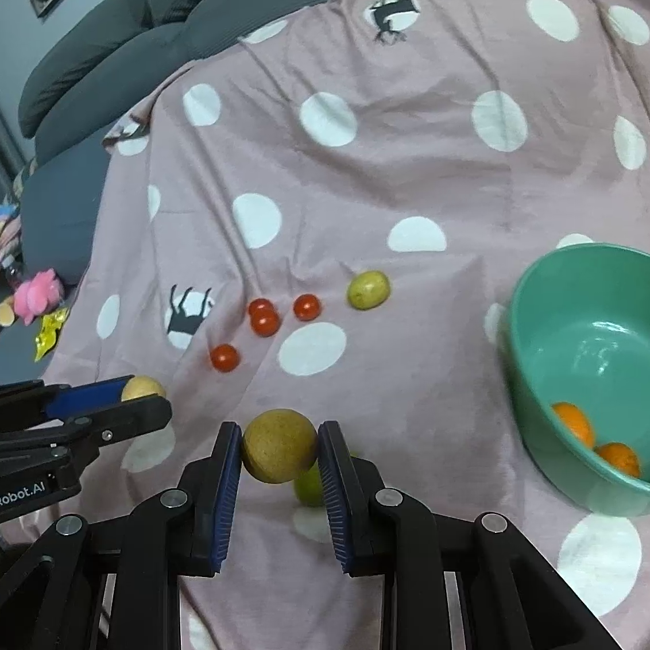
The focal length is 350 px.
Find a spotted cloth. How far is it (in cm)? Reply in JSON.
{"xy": [439, 139], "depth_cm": 32.0}
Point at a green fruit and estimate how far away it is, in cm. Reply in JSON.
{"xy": [368, 290], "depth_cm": 34.2}
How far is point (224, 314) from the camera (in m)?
0.387
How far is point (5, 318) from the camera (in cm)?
77.1
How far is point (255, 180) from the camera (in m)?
0.421
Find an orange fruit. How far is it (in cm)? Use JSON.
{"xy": [569, 414], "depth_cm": 15.6}
